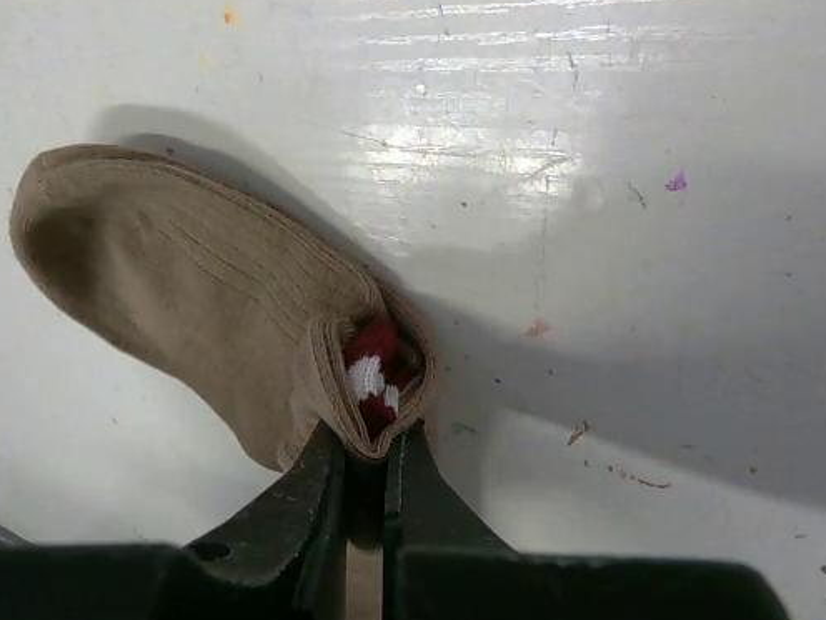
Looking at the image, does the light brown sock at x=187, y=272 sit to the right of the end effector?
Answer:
Nope
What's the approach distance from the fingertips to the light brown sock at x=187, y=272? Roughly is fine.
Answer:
The forward offset of the light brown sock at x=187, y=272 from the gripper's fingertips along the gripper's pointing direction is 0.05 m.
